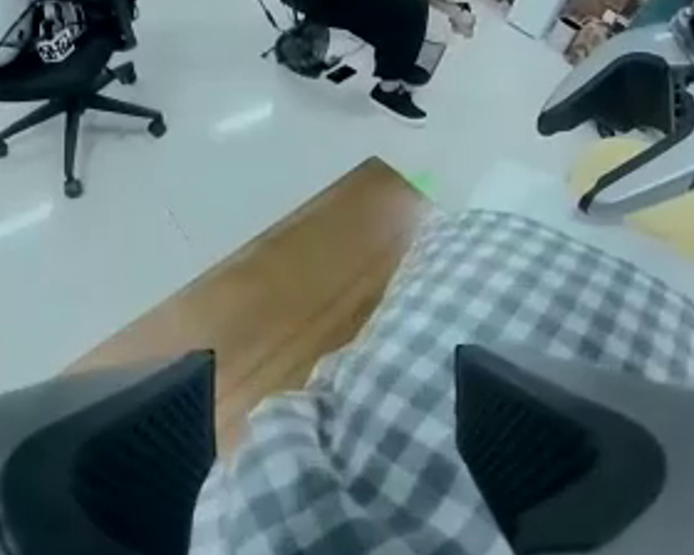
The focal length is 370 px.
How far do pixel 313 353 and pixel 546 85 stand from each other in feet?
7.652

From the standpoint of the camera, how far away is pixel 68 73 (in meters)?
0.723

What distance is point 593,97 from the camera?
0.685ft

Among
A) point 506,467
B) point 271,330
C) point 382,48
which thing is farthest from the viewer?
point 382,48

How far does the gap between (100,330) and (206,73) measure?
1.102 metres

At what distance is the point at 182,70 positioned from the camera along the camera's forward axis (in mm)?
1329

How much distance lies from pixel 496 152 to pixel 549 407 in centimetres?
167.7

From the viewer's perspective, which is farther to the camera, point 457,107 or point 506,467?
point 457,107

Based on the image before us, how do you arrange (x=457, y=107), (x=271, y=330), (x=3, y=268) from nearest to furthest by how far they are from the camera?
(x=271, y=330) → (x=3, y=268) → (x=457, y=107)

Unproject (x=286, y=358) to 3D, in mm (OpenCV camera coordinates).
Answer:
(-49, 67, 316)

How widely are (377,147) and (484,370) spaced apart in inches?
55.06

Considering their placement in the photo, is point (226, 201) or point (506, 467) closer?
point (506, 467)

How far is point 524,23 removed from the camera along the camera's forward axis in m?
2.175

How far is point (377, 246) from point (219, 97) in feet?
4.169

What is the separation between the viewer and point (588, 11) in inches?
84.16

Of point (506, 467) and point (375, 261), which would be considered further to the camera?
point (375, 261)

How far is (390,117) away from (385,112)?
3.3cm

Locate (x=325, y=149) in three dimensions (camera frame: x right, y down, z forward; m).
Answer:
(-0.077, -0.465, 1.318)

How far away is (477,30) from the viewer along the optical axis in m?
2.041

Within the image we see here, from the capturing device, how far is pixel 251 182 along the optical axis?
1195mm

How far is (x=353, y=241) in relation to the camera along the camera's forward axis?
0.369 metres

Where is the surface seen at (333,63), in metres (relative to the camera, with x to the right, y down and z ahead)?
(-0.061, -0.988, 1.546)

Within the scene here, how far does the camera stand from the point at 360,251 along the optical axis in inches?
14.36
